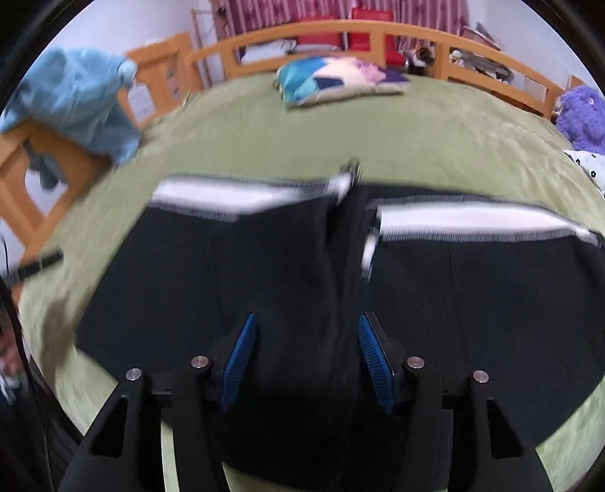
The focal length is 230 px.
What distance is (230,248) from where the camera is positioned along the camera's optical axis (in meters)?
0.196

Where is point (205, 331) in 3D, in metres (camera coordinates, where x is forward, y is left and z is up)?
(0.155, 0.075, -0.055)

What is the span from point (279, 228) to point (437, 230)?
13.9 centimetres

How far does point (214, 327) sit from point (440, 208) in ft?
0.732

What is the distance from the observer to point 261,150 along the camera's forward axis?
1.157 ft

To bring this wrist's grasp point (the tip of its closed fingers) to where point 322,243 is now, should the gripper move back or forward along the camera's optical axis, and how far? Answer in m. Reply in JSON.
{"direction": "forward", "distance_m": 0.043}

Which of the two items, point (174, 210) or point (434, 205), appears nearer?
point (434, 205)

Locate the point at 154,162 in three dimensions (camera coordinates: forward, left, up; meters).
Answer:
(0.426, 0.357, 0.224)

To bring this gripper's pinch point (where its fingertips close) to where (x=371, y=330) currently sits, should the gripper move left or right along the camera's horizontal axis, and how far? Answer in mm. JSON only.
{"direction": "right", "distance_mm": 28}

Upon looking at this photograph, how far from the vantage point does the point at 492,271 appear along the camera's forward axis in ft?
0.494

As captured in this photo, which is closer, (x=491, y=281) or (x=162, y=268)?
(x=491, y=281)

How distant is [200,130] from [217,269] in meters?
0.497

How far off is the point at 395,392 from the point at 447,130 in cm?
50.0

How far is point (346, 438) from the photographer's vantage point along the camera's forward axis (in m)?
0.099

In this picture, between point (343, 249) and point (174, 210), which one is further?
point (174, 210)

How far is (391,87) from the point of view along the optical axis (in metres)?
0.475

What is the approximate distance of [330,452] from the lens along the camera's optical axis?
0.094 metres

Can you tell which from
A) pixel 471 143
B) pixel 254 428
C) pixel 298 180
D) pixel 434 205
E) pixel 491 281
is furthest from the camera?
pixel 471 143

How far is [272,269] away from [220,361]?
3.95 inches

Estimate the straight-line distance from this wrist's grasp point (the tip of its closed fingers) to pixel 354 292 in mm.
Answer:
42

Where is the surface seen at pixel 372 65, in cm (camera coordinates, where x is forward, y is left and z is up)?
(46.5, -18.2, 53.7)

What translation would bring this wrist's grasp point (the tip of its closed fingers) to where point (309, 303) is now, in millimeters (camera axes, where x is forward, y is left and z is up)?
(22, 0, 6)

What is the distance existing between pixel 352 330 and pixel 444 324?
6.8cm

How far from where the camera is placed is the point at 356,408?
10.8 centimetres

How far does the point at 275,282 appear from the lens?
166 mm

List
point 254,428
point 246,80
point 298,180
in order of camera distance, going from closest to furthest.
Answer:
point 254,428, point 298,180, point 246,80

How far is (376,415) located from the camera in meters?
0.104
